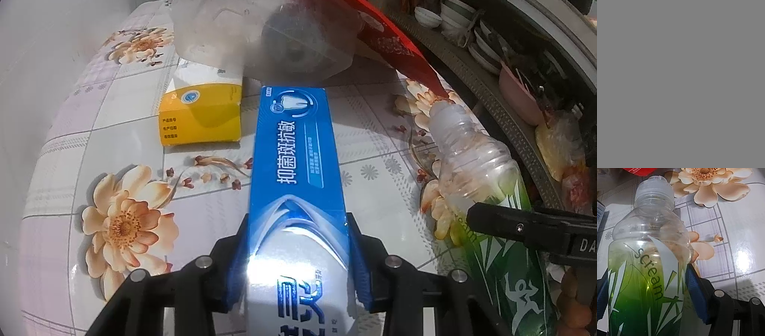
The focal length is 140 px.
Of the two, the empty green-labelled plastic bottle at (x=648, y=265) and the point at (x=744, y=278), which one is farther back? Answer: The point at (x=744, y=278).
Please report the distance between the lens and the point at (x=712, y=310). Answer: 7.6 centimetres.
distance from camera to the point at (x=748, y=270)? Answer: 11.5 centimetres.
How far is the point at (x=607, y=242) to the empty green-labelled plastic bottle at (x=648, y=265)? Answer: 14.1 centimetres.
